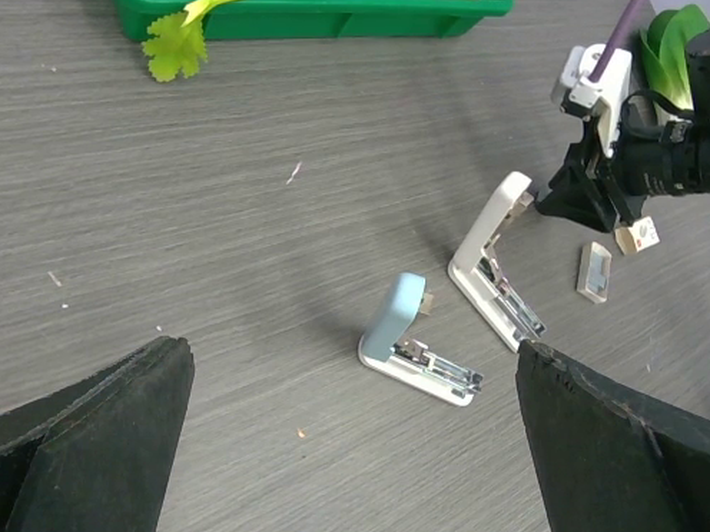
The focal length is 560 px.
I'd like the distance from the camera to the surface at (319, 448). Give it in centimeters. 38.4 cm
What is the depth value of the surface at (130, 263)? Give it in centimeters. 36.2 cm
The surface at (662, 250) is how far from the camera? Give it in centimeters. 65.1 cm
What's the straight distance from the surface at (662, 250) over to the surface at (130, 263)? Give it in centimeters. 58.1 cm
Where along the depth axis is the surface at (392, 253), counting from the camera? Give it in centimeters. 46.3 cm
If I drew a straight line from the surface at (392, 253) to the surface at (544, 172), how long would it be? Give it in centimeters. 22.7 cm
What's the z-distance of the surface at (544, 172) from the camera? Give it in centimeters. 58.8 cm
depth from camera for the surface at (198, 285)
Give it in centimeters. 37.9 cm
